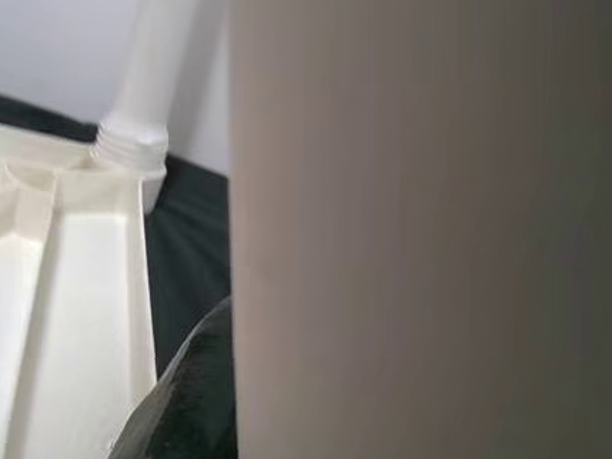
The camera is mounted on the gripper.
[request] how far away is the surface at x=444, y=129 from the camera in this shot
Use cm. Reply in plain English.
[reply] It's about 4.9 centimetres away.
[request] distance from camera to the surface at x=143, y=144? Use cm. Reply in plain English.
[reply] Roughly 46.7 centimetres.
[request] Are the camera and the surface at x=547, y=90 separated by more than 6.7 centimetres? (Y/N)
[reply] N
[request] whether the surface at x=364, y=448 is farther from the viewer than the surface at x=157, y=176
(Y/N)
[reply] N
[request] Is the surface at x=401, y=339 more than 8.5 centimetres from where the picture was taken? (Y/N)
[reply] N
